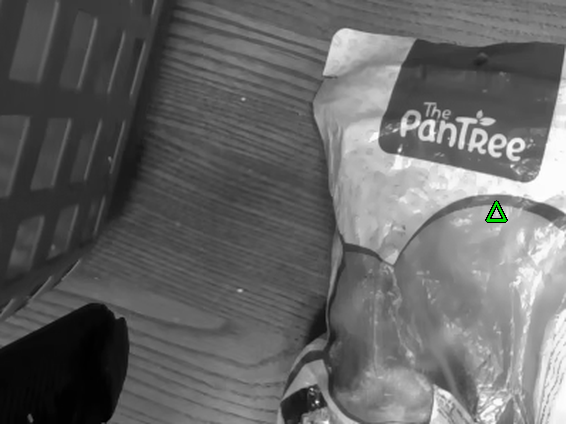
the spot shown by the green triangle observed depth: 19.4 cm
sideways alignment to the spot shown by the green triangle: Right by 6.5 cm
